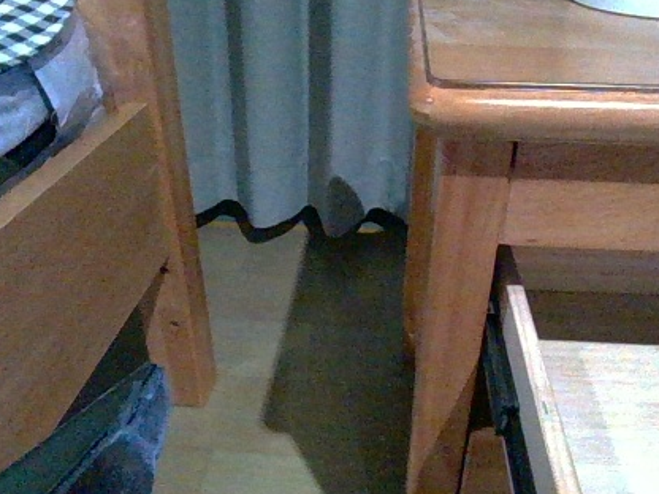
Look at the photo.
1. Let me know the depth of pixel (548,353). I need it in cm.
37.5 cm
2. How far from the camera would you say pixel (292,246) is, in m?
1.174 m
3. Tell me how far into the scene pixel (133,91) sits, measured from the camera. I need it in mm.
580 mm
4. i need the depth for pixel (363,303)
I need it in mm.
1020 mm
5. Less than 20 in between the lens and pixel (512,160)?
yes
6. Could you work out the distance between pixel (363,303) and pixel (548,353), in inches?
25.6 in
